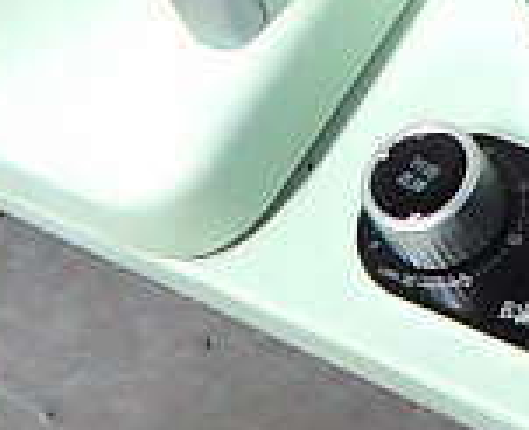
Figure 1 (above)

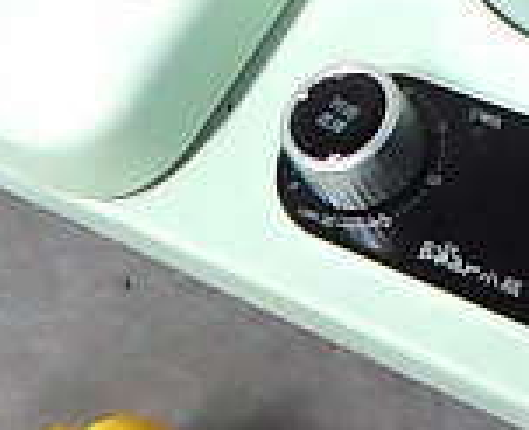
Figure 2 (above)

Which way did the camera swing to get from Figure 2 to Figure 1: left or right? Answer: Left
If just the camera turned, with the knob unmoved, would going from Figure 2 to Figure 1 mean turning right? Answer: No
